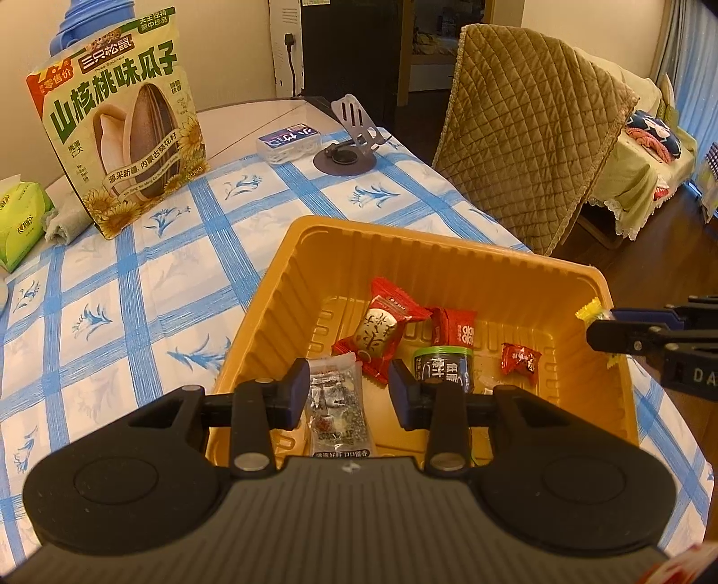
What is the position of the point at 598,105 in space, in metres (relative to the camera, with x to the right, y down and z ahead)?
(0.477, -0.342, 0.441)

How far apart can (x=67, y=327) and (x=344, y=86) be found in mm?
822

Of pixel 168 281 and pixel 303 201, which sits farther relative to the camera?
pixel 303 201

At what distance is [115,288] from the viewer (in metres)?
0.300

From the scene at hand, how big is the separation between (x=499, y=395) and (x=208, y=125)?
656 mm

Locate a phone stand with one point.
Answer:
[347, 143]

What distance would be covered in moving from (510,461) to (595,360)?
21.8cm

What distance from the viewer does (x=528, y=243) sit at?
724 mm

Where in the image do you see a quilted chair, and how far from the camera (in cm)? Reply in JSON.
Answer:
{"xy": [529, 143], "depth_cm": 61.4}

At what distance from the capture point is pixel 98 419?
0.209m

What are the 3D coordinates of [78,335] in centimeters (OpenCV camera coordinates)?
(-28.1, 5.3, 26.0)

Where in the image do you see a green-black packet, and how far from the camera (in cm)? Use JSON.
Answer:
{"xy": [442, 370], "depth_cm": 22.6}

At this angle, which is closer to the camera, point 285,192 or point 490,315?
point 490,315

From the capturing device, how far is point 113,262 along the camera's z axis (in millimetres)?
325

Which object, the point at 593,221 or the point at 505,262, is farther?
the point at 593,221

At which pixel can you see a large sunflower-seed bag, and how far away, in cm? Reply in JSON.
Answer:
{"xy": [120, 130], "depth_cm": 29.0}

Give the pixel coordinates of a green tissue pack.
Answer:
(18, 215)

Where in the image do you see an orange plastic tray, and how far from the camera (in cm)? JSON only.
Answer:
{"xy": [448, 252], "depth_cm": 24.9}

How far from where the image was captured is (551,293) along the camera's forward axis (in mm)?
248

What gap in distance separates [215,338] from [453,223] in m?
0.274

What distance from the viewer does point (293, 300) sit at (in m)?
0.242

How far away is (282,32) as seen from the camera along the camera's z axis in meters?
0.727

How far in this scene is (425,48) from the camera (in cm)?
246.0
